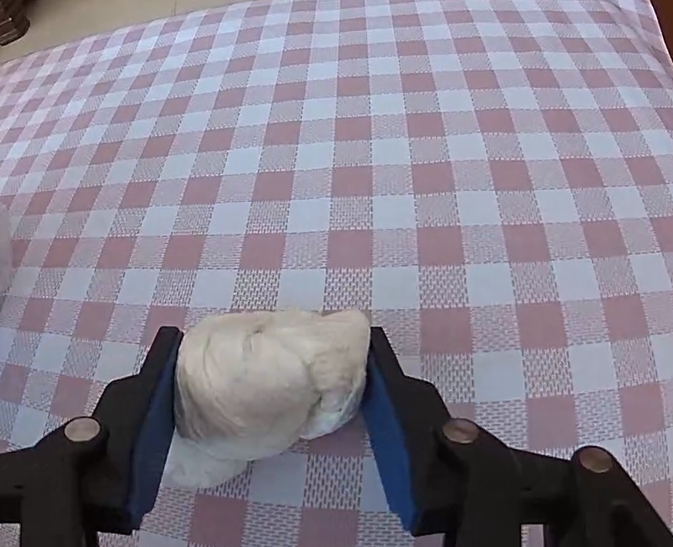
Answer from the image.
Operator: farther from camera: pixel (159, 512) than pixel (263, 195)? Yes or no?
Robot: No.
Operator: farther from camera: pixel (391, 122) than pixel (544, 343)? Yes or no?
Robot: Yes.
Operator: farther from camera: pixel (127, 82) than pixel (647, 354)? Yes or no?
Robot: Yes.
Operator: Pixel (497, 305) — depth? Roughly is fine. Spell it out.
Robot: Thirteen centimetres.
